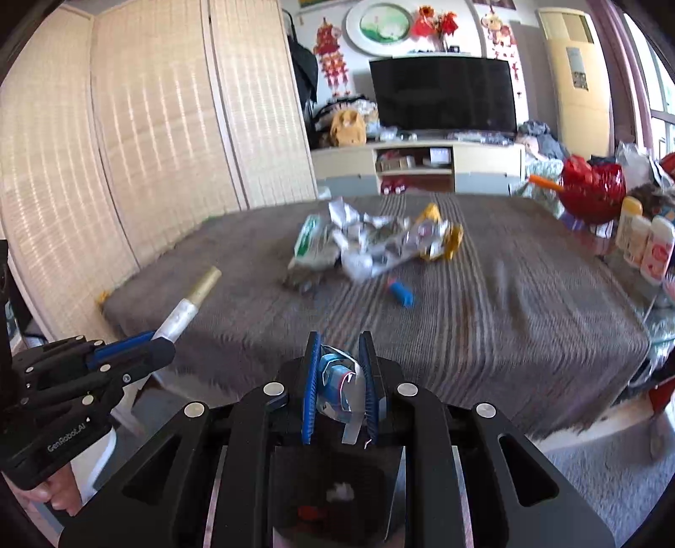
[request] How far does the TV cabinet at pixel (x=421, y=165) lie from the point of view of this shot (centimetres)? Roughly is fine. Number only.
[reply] 155
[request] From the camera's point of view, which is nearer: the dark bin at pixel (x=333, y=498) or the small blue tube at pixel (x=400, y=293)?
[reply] small blue tube
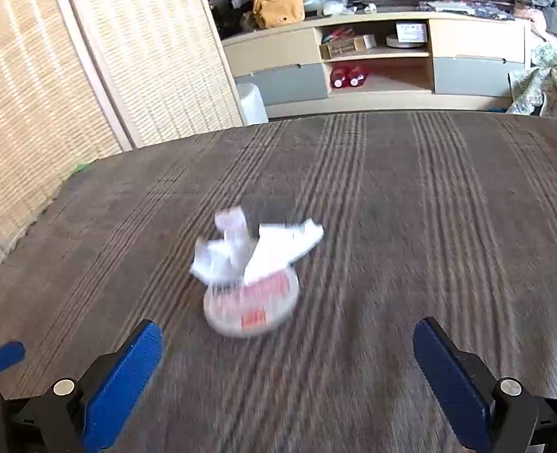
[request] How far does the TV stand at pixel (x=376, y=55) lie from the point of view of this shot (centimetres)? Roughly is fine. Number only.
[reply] 120
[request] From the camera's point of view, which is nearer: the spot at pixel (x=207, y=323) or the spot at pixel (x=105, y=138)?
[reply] spot at pixel (x=207, y=323)
